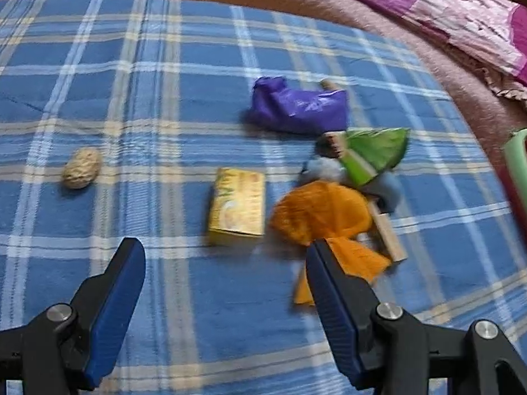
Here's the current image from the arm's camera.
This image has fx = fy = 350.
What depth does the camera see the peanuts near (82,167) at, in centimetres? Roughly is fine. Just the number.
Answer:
18
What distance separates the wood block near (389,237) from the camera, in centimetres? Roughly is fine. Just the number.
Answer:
19
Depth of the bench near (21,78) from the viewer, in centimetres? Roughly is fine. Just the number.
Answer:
23
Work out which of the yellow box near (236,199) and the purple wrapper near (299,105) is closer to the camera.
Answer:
yellow box
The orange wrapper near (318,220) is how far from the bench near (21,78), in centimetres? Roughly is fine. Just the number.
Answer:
24
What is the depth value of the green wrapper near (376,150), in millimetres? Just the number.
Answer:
197
